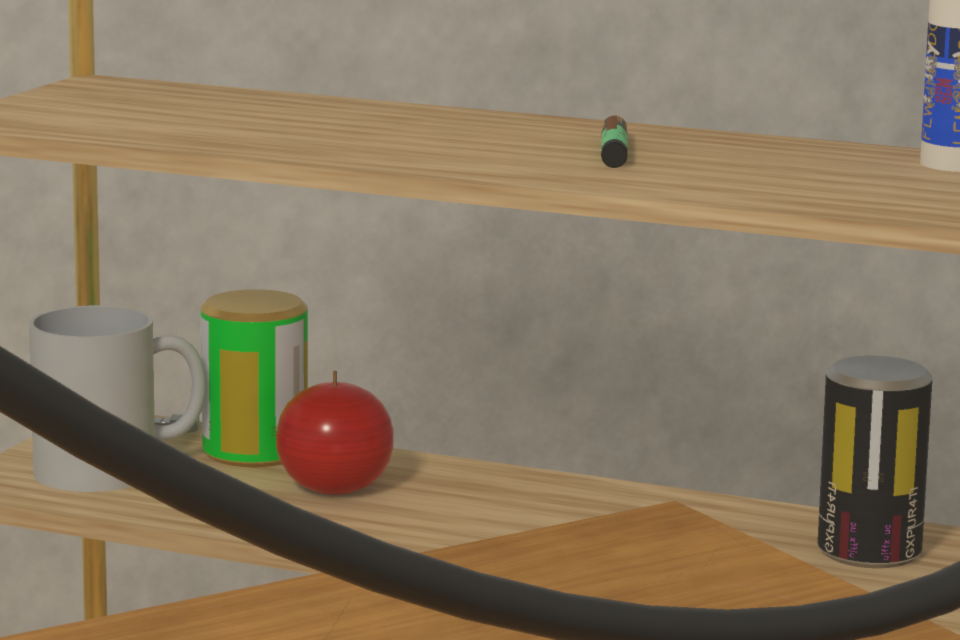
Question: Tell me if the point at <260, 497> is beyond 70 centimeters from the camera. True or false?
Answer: False

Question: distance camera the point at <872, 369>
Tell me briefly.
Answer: It's roughly 169 centimeters from the lens.

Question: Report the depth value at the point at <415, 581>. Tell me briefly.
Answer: About 56 centimeters.

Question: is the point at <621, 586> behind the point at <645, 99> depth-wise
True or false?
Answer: False

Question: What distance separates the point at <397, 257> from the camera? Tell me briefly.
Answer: The depth is 314 centimeters.

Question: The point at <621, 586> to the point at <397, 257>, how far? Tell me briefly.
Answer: Approximately 200 centimeters.

